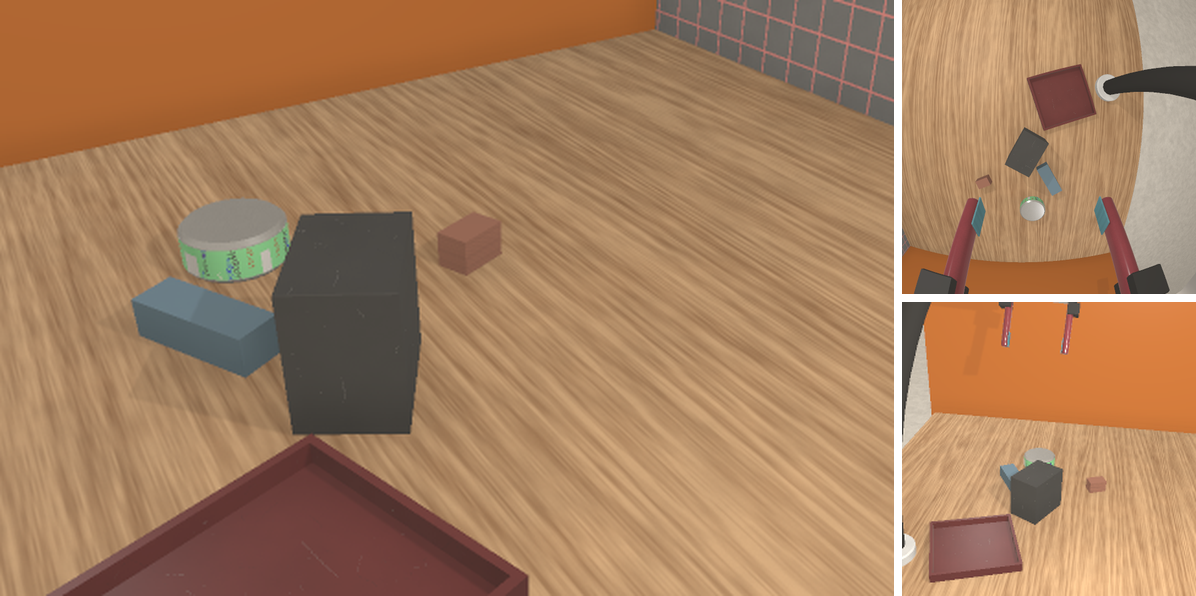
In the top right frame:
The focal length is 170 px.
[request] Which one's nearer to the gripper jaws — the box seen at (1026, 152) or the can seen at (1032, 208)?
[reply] the box
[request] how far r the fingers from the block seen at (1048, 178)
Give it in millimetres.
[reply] 375 millimetres
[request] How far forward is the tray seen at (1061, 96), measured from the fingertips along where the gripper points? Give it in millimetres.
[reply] 409 millimetres
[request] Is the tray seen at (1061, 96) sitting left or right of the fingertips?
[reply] right
